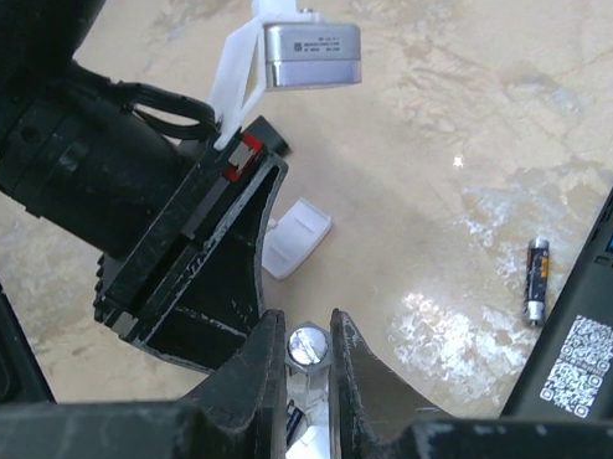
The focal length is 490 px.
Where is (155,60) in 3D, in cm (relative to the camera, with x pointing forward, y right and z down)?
(45.3, -13.7, -15.3)

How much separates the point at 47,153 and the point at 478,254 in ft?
0.661

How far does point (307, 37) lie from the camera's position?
0.627 feet

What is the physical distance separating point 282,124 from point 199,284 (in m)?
0.177

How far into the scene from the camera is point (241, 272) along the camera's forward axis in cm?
21.6

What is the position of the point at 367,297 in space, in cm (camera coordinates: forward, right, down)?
(26.4, 3.3, 3.7)

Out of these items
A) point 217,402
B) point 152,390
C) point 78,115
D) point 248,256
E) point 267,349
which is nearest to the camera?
point 217,402

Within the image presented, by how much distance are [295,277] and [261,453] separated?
222 mm

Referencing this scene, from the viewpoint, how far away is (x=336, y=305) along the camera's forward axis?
269 mm

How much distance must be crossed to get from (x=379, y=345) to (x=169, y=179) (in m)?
0.133

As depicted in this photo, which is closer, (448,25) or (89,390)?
(89,390)

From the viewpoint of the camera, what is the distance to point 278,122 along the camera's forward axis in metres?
0.355

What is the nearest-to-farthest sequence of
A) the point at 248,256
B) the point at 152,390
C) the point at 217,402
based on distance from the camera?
the point at 217,402
the point at 248,256
the point at 152,390

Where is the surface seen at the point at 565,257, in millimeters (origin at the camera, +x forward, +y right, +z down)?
(236, 127, 14)

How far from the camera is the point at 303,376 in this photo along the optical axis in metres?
0.120

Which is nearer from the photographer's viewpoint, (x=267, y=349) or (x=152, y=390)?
(x=267, y=349)

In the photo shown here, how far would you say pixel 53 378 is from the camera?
32.0 cm

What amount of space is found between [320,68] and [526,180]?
0.449 feet

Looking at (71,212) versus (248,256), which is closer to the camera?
(71,212)

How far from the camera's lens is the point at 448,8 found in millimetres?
347

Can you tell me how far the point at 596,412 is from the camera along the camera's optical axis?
18.7 centimetres

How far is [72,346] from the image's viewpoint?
32.7cm

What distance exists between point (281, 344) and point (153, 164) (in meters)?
0.110
